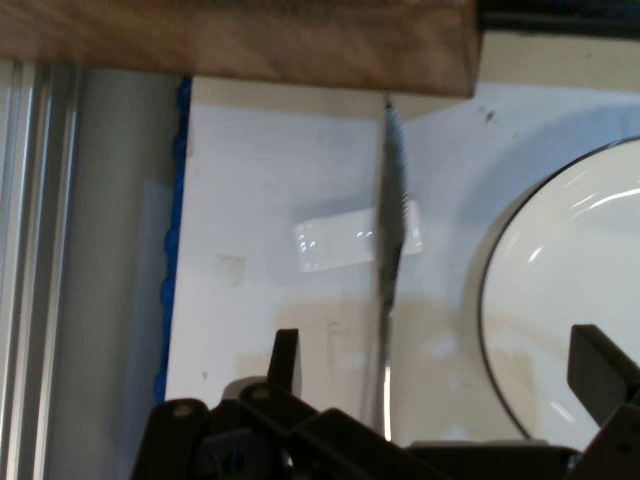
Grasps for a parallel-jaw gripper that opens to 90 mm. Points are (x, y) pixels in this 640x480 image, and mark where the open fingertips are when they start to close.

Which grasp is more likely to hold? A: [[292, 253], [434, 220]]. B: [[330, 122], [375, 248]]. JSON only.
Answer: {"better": "A", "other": "finger_hits_object"}

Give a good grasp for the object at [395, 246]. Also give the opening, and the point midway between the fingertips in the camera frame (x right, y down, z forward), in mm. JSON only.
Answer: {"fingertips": [[347, 193], [378, 295]], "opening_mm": 64, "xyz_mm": [25, 3, 358]}

